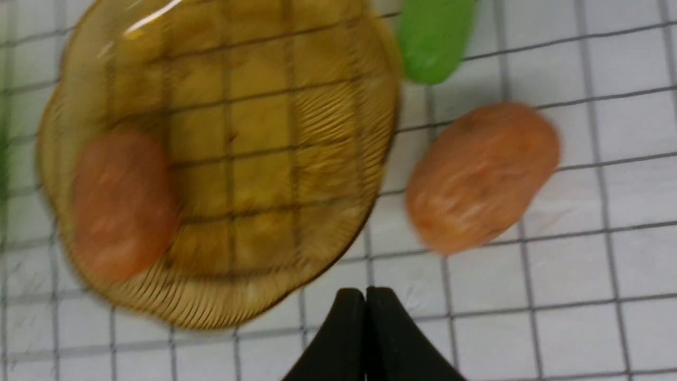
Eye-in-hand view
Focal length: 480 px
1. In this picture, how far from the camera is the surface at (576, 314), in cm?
28.5 centimeters
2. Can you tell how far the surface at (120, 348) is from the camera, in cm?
34.9 centimeters
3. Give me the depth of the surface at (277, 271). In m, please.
0.318 meters
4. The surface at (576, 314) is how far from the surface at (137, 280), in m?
0.283 meters
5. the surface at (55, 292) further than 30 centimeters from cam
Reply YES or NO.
YES
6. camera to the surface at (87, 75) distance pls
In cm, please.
35.5 centimeters
